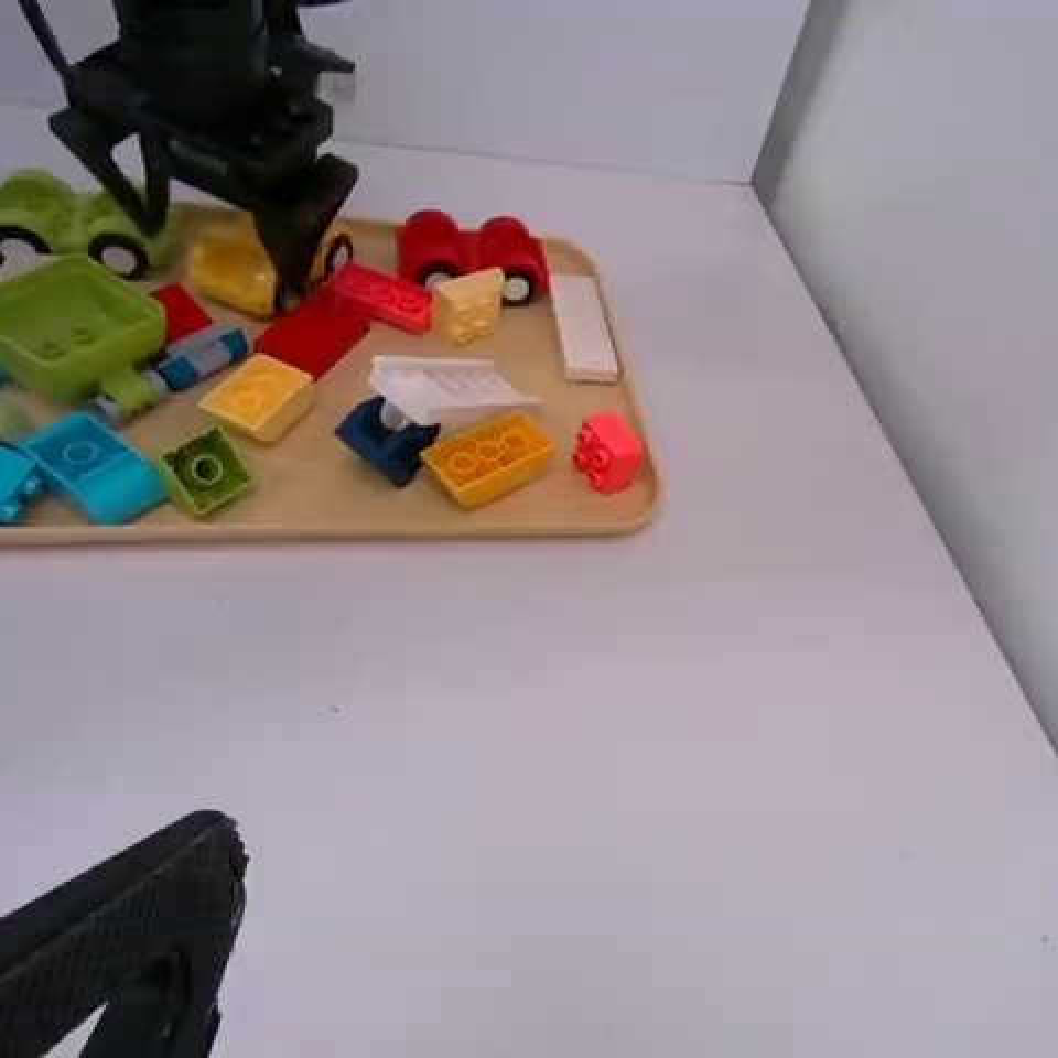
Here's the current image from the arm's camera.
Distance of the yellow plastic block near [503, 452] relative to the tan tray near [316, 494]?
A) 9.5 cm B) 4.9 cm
A
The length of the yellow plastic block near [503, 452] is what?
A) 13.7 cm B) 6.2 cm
B
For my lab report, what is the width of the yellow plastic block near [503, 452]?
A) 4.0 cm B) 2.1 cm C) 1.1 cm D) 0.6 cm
A
